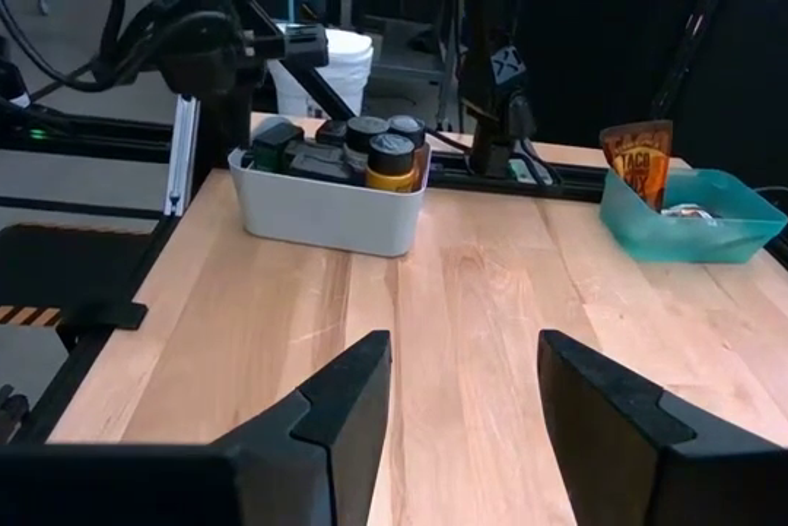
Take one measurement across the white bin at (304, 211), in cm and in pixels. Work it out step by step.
True size ~ 17.2 cm
Opposite edges: (238, 198), (419, 210)
Apparent size = sqrt((419 - 238)**2 + (210 - 198)**2) = 181 px
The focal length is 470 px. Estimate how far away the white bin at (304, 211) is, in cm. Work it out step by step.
Depth = focal length * true size / apparent size = 470 * 17.2 / 181 = 44.7 cm
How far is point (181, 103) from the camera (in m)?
0.511
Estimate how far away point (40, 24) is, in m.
3.212
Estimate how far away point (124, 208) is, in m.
1.857
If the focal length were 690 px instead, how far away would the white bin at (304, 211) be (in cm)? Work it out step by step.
Depth = focal length * true size / apparent size = 690 * 17.2 / 181 = 65.6 cm
